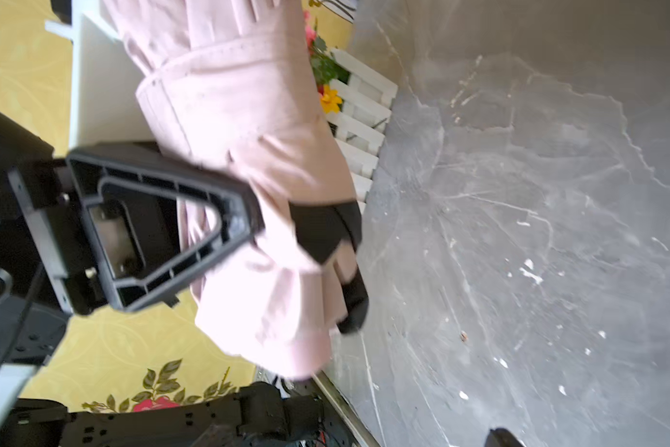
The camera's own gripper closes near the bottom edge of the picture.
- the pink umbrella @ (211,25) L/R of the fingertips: Left.
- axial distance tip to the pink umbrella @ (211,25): 0.071 metres.
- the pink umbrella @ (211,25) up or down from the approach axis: Up.
